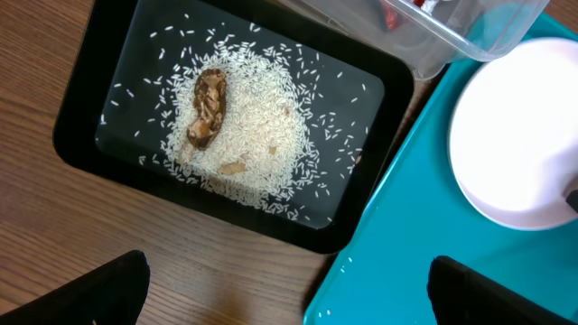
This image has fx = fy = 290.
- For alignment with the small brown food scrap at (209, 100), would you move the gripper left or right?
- Left.
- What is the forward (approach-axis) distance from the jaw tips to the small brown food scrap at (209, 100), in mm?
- 183 millimeters.
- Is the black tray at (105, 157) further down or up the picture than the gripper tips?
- Up.
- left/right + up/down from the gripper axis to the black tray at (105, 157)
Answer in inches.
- Left: 6.9 inches, down: 1.8 inches.
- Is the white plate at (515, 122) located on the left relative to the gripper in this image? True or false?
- False.
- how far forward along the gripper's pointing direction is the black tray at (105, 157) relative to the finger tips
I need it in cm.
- 18.2 centimeters.
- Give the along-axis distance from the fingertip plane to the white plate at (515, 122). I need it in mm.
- 216 millimeters.
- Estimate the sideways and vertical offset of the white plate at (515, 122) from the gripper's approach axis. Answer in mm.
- Right: 231 millimeters, down: 21 millimeters.
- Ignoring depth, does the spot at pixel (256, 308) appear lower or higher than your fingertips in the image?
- Lower.
